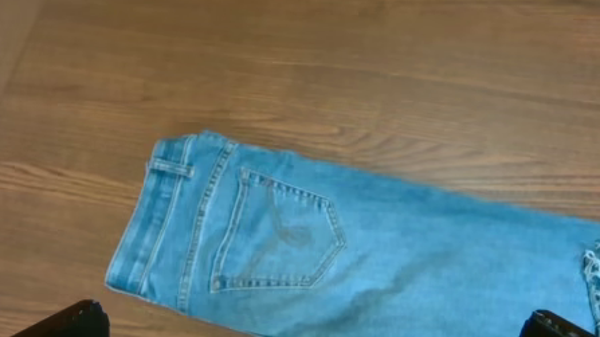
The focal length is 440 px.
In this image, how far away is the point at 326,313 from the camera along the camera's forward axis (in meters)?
0.482

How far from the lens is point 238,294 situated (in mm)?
489

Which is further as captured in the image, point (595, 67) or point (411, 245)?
point (595, 67)

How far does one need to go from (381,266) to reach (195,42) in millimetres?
402

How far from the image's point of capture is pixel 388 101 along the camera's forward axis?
583 mm

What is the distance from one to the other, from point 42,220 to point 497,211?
56.7 cm

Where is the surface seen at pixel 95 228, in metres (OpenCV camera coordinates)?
(-0.254, 0.075, 0.551)

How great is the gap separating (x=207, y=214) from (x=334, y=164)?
0.554 ft

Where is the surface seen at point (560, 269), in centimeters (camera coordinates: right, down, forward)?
(30.5, 11.8, 49.4)

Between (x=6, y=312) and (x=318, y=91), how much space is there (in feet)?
1.539

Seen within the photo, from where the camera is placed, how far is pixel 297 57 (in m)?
0.612

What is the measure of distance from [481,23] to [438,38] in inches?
2.68

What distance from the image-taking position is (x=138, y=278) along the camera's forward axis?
0.514m

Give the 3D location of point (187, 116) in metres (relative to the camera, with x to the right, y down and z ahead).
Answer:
(-0.151, -0.070, 0.593)

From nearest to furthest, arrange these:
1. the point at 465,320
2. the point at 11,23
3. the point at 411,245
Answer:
the point at 465,320 < the point at 411,245 < the point at 11,23

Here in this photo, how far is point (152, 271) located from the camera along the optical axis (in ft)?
1.682

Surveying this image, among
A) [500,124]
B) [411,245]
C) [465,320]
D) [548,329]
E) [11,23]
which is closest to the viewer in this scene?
[548,329]

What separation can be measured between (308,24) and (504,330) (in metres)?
0.468

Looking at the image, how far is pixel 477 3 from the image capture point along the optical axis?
623 millimetres

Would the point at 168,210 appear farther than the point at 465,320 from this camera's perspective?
Yes

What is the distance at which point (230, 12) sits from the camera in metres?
0.642

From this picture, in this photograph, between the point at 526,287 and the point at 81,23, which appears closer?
the point at 526,287

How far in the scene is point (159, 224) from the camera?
529 mm
